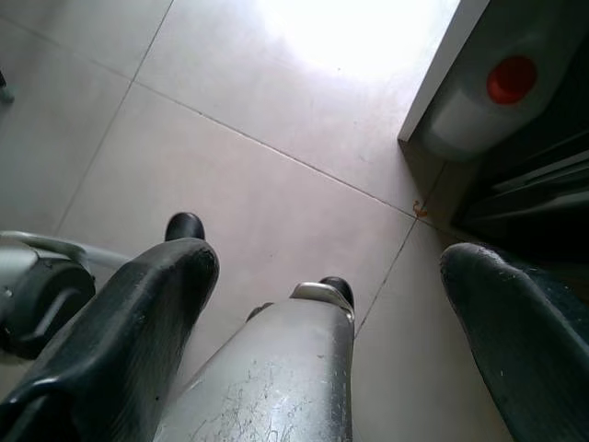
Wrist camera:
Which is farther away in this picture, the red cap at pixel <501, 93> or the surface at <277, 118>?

The surface at <277, 118> is further away.

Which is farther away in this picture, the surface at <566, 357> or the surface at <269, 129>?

The surface at <269, 129> is further away.

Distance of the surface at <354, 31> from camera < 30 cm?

no

